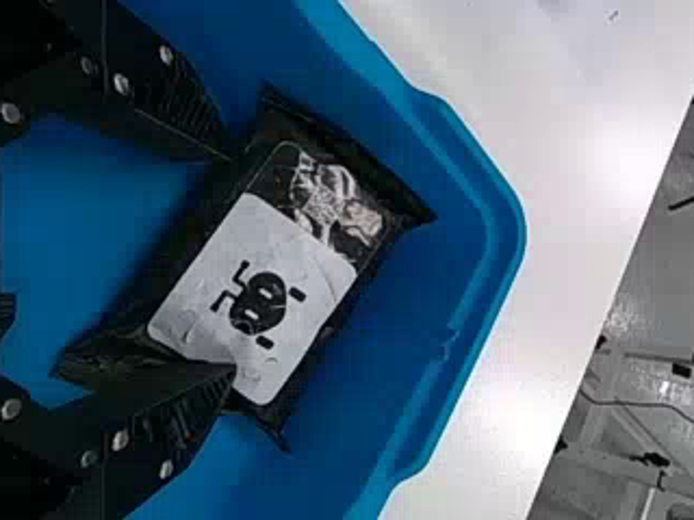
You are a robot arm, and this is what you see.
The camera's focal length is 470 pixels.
> How far apart, point to point, are the spot at column 92, row 326 and the white-labelled black pouch located at column 267, row 293?
0.065 meters.
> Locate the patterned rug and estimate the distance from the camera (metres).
Not found.
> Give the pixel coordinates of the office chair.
Not in the image.
